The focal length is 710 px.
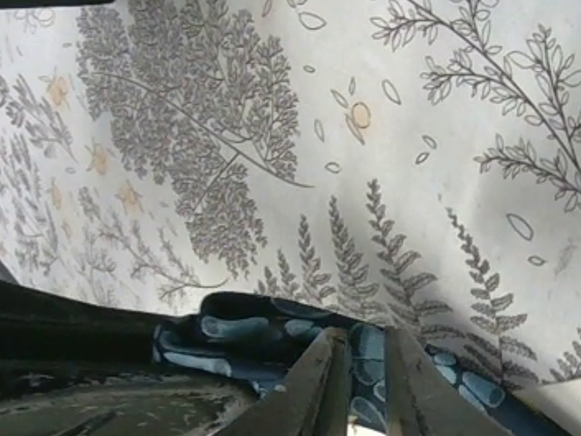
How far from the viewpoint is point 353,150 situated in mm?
211

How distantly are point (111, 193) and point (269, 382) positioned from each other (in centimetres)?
19.2

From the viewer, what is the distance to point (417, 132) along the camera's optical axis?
19.0 centimetres

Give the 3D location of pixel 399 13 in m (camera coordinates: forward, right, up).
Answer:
(0.186, 0.029, 0.053)

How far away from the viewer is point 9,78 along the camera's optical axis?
1.357ft

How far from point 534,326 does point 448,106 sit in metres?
0.060

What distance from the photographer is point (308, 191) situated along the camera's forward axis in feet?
0.761

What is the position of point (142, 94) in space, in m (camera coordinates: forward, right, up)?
(0.302, -0.059, 0.050)

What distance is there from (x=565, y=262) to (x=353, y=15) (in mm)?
89

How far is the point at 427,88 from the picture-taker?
0.184 m

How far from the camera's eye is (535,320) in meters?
0.174

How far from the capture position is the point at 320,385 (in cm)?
10.8

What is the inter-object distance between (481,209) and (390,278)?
0.043 m

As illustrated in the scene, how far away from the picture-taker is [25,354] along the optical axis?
0.194 m

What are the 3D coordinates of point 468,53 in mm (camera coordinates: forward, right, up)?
(171, 43, 40)

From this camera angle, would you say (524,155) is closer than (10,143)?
Yes

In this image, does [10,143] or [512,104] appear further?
[10,143]

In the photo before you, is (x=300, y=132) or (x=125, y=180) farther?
(x=125, y=180)

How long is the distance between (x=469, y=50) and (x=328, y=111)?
0.182ft

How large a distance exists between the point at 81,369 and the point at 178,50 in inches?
5.30

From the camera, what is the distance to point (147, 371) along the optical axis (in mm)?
185

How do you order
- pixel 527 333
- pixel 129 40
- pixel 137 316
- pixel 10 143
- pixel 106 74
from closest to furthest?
pixel 527 333 → pixel 137 316 → pixel 129 40 → pixel 106 74 → pixel 10 143

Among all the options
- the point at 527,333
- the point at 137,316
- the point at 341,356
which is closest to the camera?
the point at 341,356
